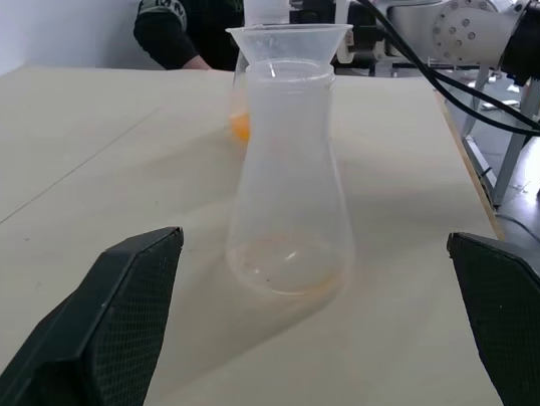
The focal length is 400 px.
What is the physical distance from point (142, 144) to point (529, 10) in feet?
1.307

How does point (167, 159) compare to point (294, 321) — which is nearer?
point (294, 321)

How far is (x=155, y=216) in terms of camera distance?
336 mm

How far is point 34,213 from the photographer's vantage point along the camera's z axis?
344 mm

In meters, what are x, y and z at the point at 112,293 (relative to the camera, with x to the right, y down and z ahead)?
(-0.026, 0.015, 0.065)

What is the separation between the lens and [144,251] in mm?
78

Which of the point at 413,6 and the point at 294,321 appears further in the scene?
the point at 413,6

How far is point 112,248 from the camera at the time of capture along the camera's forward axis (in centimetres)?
7.9

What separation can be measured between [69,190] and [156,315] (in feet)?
1.118

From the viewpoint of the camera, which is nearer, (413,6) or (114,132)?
(413,6)

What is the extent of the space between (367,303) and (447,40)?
23.4 cm

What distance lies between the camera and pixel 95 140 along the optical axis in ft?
1.572

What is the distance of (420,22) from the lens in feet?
1.090

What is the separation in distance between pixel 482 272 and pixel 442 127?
1.558 feet

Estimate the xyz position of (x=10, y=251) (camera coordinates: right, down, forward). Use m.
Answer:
(-0.194, 0.037, 0.300)

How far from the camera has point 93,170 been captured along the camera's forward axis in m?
0.413

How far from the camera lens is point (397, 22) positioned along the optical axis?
0.340 m

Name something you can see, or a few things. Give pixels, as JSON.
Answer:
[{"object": "bottle", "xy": [289, 177]}]
